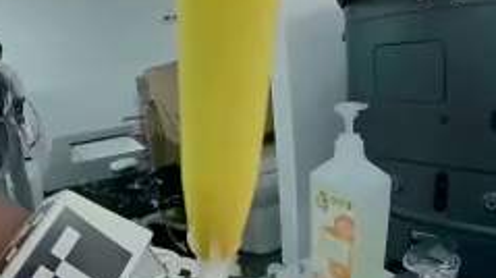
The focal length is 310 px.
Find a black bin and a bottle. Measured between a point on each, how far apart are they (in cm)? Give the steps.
Black bin: at (470, 61), depth ≈ 48.9 cm
Bottle: at (349, 191), depth ≈ 36.8 cm
Offset across the image ≈ 37.1 cm
Depth offset = 48.9 − 36.8 = 12.1 cm
Distance = √(offset across the image² + depth offset²) = √(37.1² + 12.1²) = 39.0 cm
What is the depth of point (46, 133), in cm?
319.7
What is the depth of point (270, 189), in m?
1.252
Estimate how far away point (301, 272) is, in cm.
47.6
